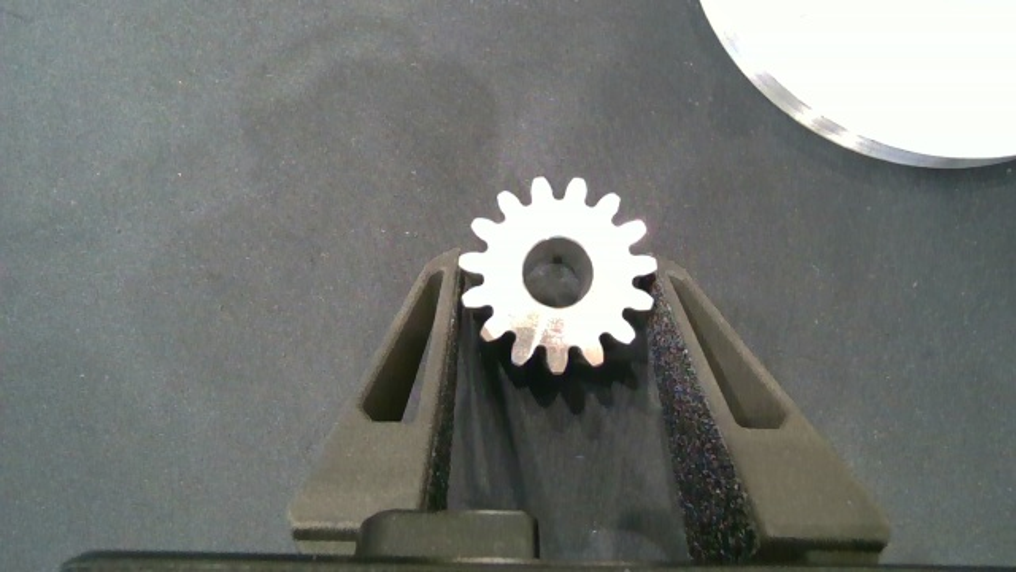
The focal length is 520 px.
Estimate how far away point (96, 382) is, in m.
0.13
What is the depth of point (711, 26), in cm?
14.5
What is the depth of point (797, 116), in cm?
14.2
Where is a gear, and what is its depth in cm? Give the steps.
Position in the image: (559, 232)
Edge pixels: (558, 200), (558, 372)
Span in the image = 372 - 200 = 172 px
Real span ≈ 3.7 cm
Distance = focal length * real span / span in the image = 520 * 3.7 / 172 = 11.2 cm
